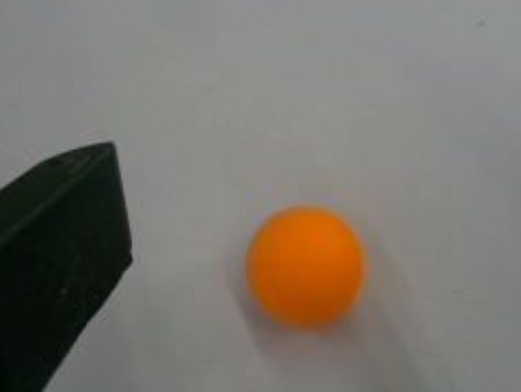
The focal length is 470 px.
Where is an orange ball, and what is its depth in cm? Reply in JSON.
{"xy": [303, 265], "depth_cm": 14.9}
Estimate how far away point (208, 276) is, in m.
0.178
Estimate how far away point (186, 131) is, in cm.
20.8
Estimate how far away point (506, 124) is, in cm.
21.7
